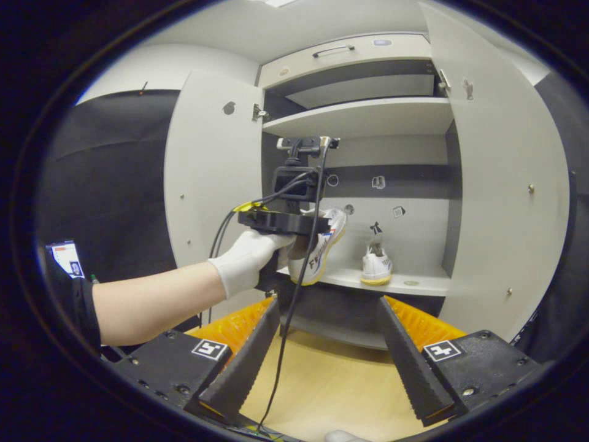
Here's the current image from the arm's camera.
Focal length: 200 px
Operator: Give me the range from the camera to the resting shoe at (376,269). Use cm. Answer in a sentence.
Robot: The resting shoe at (376,269) is at a depth of 37.8 cm.
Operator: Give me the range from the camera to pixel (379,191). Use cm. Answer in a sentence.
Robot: Pixel (379,191) sits 56.4 cm from the camera.
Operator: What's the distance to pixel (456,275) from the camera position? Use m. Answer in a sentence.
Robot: In camera coordinates, pixel (456,275) has a depth of 0.242 m.
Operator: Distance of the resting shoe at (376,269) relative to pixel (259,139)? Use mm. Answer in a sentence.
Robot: The resting shoe at (376,269) lies at a distance from pixel (259,139) of about 467 mm.
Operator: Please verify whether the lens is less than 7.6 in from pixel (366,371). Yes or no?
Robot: no
